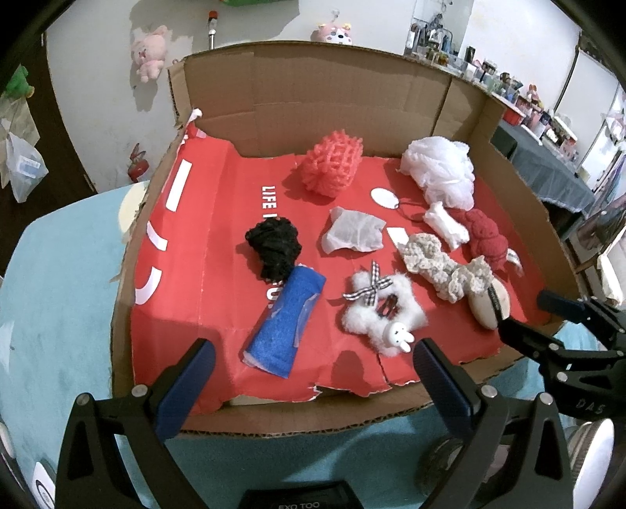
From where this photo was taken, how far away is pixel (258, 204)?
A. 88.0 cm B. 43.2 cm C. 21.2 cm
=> C
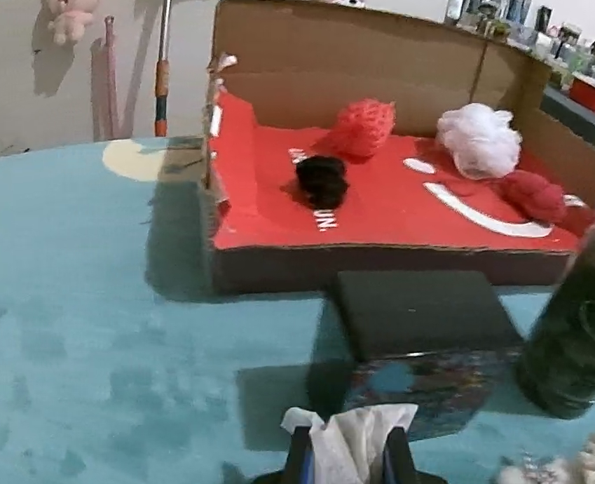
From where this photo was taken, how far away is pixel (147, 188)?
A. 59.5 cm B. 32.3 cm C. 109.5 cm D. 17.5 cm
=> B
